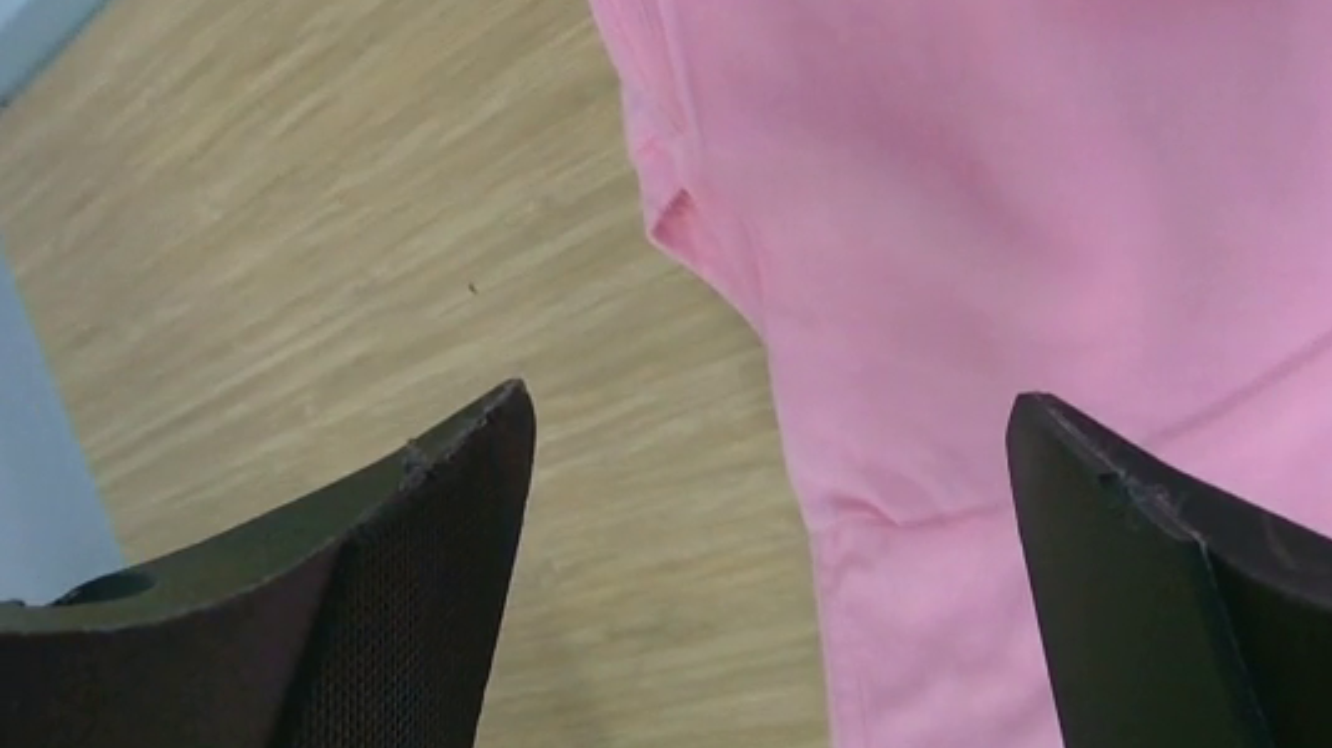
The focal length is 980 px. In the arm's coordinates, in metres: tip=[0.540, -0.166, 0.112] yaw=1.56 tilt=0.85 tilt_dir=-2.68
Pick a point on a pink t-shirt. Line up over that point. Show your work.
Pink t-shirt: at (1123, 61)
Spot straight below the gripper: (960, 317)
Gap right in the picture ~ 0.034 m
Gap up in the picture ~ 0.058 m
Picture right, in the arm's axes = (cos(yaw), sin(yaw)) = (cos(1.56), sin(1.56)) = (0.011, 1.000)
Picture up, in the arm's axes = (-sin(yaw), cos(yaw)) = (-1.000, 0.011)
Move = gap right * picture right + gap up * picture up = 0.034 * (0.011, 1.000) + 0.058 * (-1.000, 0.011) = (-0.058, 0.035) m
Target = tip + move = (0.540, -0.166) + (-0.058, 0.035) = (0.482, -0.131) m
Length of the move = sqrt((-0.058)**2 + 0.035**2) = 0.068 m
Lined up already (within 0.02 m)? 0.068 >= 0.02, so no
